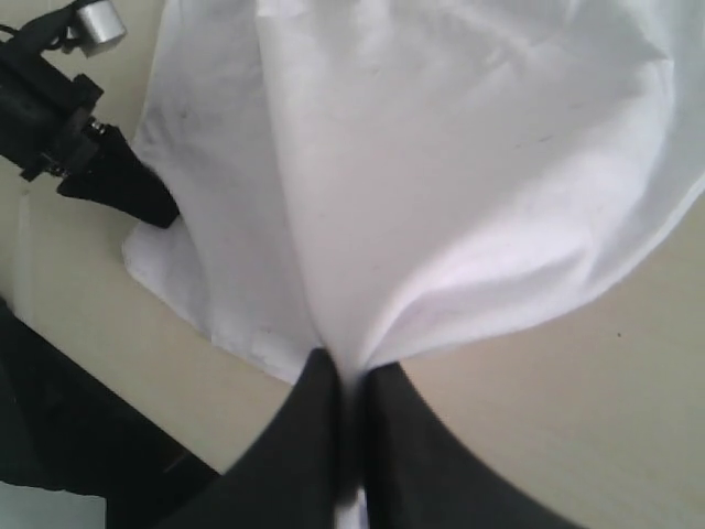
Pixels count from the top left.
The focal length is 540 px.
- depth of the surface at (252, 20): 16.0 in
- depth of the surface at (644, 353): 10.6 in
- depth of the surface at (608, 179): 11.0 in
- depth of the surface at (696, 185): 10.7 in
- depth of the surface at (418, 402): 3.6 in
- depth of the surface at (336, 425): 3.5 in
